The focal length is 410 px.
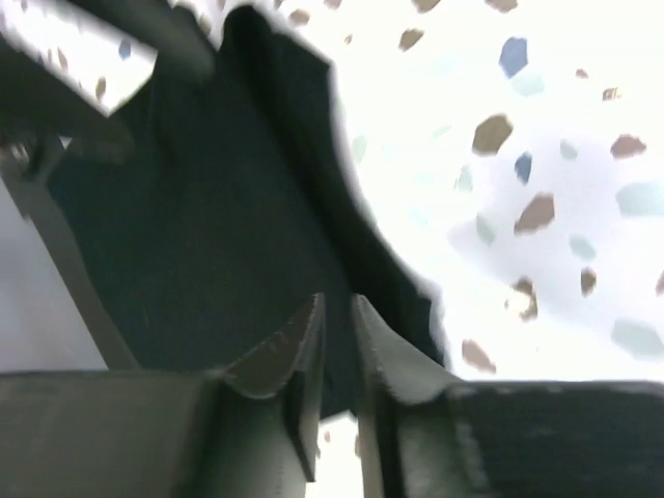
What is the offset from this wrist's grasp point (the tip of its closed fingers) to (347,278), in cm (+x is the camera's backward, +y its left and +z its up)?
(-8.4, -0.5, 0.5)

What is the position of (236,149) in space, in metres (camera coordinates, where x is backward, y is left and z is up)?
(-0.251, 0.064, 0.065)

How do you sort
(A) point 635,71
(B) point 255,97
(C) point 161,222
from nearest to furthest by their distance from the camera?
(A) point 635,71, (B) point 255,97, (C) point 161,222

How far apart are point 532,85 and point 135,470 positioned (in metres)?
0.189

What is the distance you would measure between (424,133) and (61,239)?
1.311 feet

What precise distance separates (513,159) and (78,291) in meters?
0.434

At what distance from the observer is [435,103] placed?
19.1 cm

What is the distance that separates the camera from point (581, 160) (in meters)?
0.165

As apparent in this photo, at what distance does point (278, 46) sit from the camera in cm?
22.9

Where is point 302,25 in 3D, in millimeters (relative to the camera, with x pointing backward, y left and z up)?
(-220, 21, 125)

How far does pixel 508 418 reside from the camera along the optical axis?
32 mm

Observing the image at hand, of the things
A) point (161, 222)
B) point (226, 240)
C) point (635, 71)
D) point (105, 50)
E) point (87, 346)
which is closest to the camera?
point (635, 71)

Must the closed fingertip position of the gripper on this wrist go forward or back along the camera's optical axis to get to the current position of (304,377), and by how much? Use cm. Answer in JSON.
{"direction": "back", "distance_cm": 7.1}

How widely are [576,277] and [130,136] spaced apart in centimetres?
21.1

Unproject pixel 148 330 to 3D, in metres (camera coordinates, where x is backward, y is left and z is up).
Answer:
(-0.303, 0.143, -0.056)

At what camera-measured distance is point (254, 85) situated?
24.1cm

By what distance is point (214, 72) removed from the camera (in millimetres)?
252

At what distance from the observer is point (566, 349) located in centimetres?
18.4

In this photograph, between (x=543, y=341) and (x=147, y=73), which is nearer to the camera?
(x=543, y=341)

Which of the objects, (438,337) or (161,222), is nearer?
(438,337)

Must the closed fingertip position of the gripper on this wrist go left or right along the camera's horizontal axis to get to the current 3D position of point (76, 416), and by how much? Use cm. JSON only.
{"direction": "left", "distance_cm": 2.0}

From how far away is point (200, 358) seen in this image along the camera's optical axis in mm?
285

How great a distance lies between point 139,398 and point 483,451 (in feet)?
0.090

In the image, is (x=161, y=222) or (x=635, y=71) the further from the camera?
(x=161, y=222)

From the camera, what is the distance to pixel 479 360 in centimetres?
20.7

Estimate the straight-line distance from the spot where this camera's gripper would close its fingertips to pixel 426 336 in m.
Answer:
0.089

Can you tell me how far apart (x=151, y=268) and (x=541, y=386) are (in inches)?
11.85
